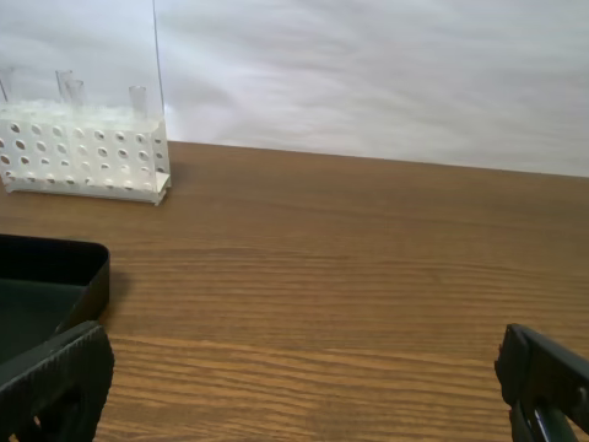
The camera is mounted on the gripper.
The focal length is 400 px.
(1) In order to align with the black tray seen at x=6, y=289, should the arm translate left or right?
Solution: left
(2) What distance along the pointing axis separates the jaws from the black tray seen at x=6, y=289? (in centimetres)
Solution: 15.9
